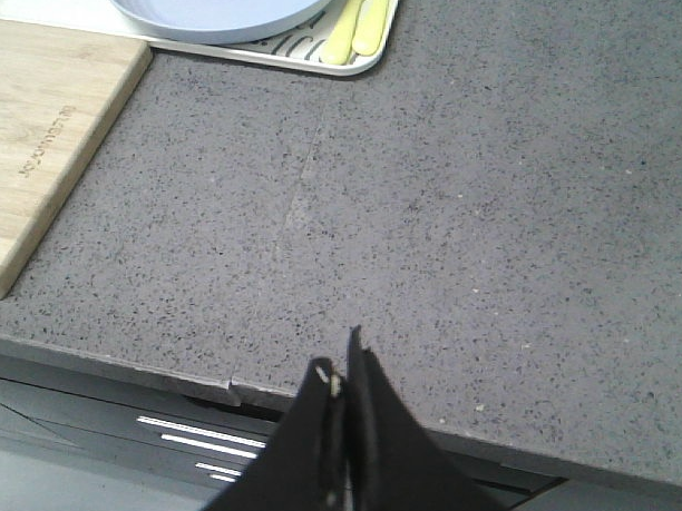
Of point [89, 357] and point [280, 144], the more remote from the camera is point [280, 144].
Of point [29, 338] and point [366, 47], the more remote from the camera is point [366, 47].
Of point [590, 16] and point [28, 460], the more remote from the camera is point [28, 460].
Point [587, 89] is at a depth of 17.1 inches.
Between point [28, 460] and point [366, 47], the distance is 40.1 inches.
